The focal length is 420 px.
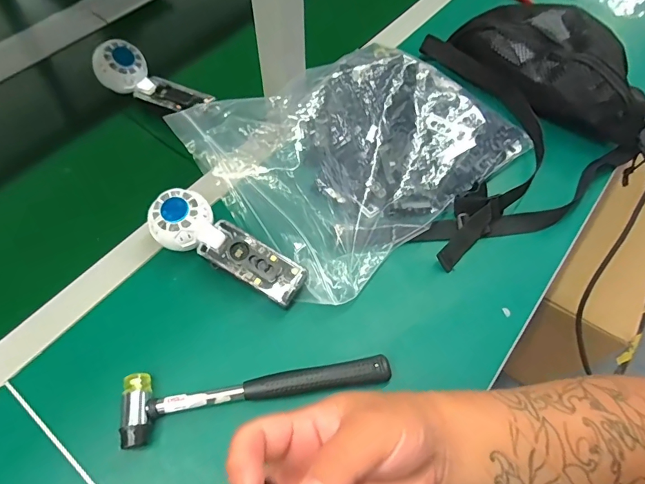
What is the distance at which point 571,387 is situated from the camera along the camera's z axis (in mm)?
336

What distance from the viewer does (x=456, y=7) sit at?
0.71 m

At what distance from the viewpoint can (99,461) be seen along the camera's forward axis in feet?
1.17

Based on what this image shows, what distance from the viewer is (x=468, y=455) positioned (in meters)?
0.29

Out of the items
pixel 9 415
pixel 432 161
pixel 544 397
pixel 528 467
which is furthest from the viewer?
pixel 432 161

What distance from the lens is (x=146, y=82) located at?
0.56 meters

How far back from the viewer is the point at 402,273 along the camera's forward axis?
17.90 inches

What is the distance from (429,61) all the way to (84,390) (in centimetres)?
57.0

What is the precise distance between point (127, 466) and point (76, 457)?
4.6 centimetres

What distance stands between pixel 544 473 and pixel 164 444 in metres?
0.30

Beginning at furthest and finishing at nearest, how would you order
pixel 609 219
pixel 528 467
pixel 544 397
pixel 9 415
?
pixel 609 219 → pixel 9 415 → pixel 544 397 → pixel 528 467

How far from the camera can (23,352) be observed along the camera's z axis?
401mm

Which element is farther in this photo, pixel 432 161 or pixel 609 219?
pixel 609 219

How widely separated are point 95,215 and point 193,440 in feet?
1.27

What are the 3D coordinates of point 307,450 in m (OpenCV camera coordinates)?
(-0.009, 0.127, 0.258)

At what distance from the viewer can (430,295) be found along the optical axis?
442mm

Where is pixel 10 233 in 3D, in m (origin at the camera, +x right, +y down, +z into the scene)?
(-0.439, -0.012, 0.591)

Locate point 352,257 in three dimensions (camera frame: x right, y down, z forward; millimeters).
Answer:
(31, 16, 446)

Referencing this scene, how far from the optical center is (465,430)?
0.29 m

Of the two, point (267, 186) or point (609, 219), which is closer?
point (267, 186)

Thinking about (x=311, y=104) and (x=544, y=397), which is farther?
(x=311, y=104)

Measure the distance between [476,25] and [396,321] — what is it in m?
0.42

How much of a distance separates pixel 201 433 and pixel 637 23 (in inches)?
33.53
